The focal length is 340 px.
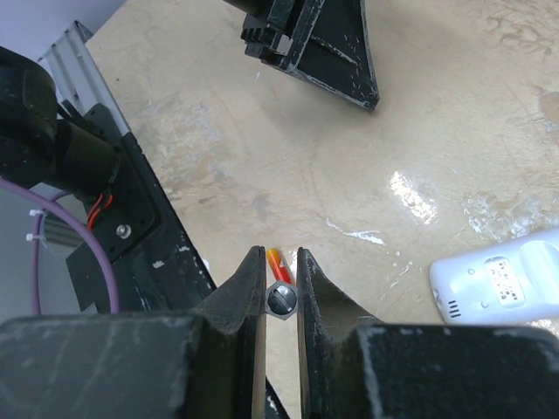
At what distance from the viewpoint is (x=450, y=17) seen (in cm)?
26.6

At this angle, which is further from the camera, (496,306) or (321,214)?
(321,214)

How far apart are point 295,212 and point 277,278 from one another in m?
0.05

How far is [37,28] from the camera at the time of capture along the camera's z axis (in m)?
0.48

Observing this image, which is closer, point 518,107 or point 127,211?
point 518,107

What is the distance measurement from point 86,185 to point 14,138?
87mm

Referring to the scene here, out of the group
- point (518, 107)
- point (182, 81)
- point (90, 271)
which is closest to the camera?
point (518, 107)

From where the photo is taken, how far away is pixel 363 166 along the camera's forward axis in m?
0.26

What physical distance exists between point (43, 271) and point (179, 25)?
0.32 meters

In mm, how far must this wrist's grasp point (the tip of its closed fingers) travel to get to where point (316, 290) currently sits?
54

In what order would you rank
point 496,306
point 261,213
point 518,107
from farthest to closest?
point 261,213 → point 518,107 → point 496,306

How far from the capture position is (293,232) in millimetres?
266

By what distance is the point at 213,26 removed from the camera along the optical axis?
0.38 metres

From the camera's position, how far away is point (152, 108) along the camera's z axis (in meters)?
0.38

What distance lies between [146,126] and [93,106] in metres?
0.09

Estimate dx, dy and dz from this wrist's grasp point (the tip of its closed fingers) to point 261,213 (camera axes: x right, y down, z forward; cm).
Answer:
(-1.9, -1.9, 13.3)

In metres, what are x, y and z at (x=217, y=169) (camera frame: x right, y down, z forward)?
(-0.063, -0.041, 0.316)

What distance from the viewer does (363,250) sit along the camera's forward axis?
24.0 centimetres

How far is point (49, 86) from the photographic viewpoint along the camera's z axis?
277 millimetres

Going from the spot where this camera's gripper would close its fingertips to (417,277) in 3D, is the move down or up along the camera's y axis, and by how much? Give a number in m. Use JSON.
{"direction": "down", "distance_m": 0.022}

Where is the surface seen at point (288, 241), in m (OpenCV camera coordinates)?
(0.002, 0.020, 0.266)

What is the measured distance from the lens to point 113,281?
0.27m

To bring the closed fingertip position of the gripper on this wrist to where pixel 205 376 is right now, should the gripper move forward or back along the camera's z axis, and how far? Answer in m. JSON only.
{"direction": "back", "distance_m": 0.106}

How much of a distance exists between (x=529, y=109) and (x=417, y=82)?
7.7 centimetres

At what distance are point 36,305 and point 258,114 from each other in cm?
29.7

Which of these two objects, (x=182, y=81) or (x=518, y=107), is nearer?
(x=518, y=107)

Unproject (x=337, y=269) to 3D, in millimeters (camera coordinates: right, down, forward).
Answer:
(36, 39, 244)
